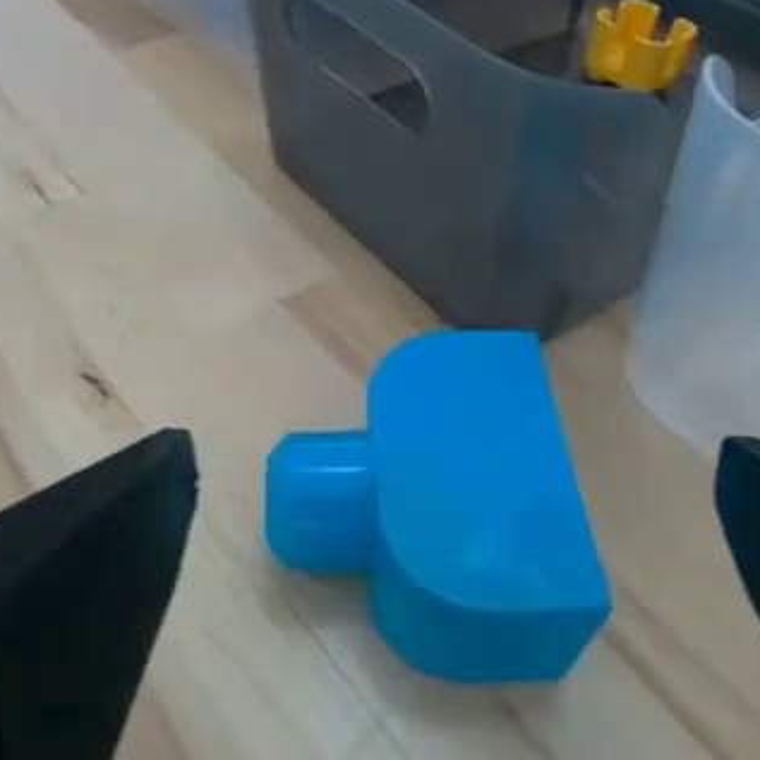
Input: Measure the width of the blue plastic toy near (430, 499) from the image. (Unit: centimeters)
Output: 5.6 cm
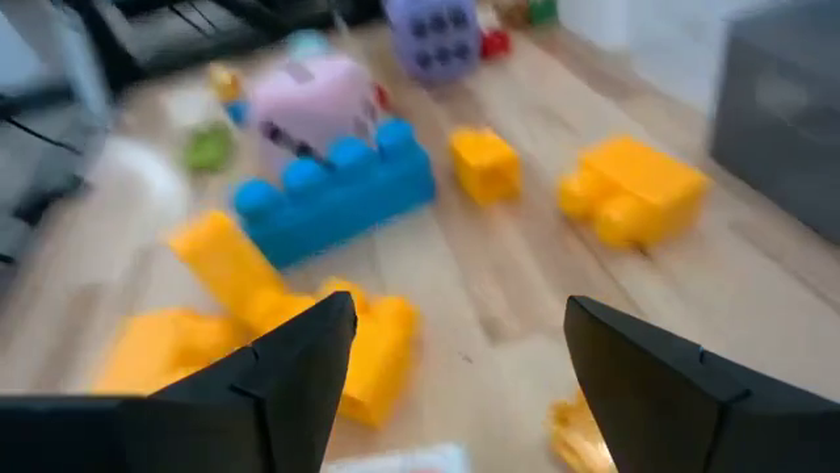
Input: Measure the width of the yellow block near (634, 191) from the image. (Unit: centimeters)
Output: 7.0 cm
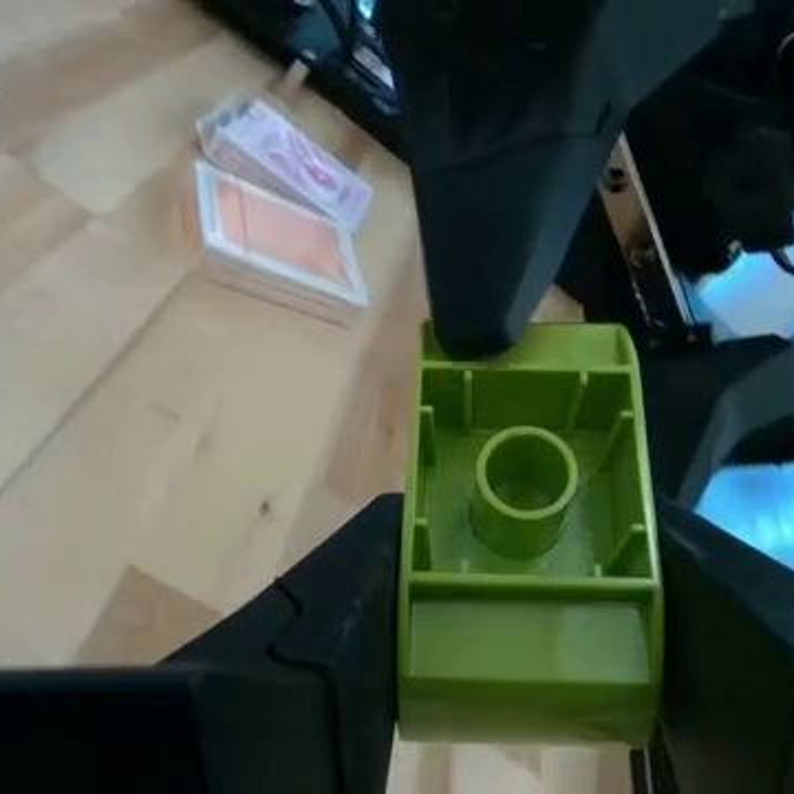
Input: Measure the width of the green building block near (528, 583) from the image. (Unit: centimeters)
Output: 3.1 cm
